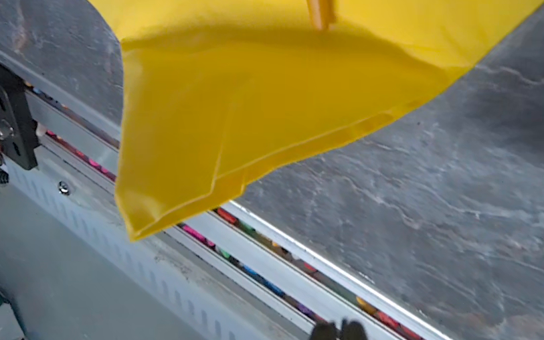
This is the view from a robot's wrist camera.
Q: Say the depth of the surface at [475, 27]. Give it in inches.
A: Somewhere near 4.0in.
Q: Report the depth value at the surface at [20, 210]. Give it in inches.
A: Close to 16.2in.
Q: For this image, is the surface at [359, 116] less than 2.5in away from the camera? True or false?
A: false
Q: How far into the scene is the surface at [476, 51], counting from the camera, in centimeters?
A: Approximately 10.3cm.
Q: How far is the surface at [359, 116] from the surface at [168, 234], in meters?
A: Looks like 0.181m.
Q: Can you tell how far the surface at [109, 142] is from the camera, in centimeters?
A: That's 26.2cm.
